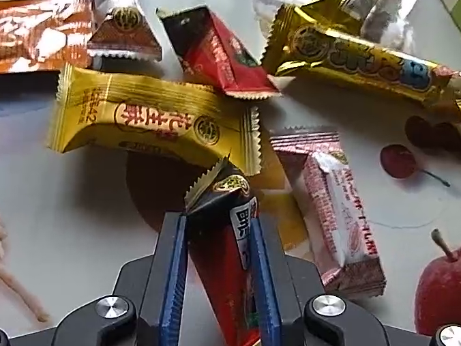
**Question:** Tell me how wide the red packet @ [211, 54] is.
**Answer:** 1.1 inches

